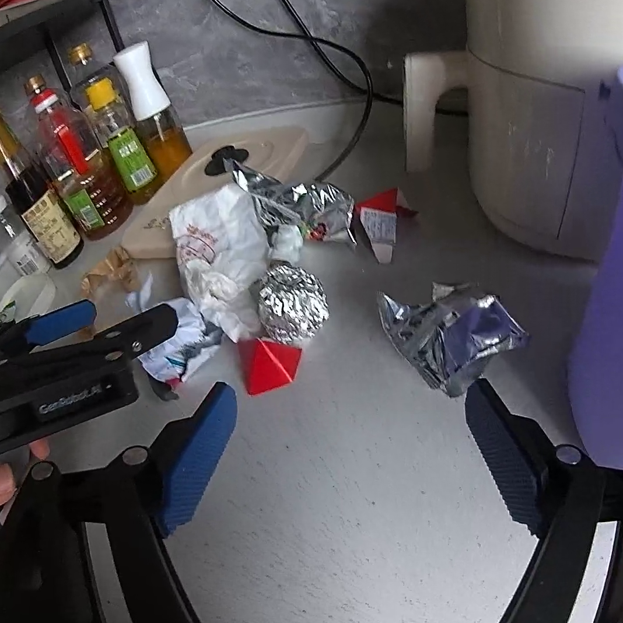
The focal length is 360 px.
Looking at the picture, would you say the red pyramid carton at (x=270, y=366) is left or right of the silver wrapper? left
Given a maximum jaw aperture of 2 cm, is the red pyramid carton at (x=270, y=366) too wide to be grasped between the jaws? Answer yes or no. yes
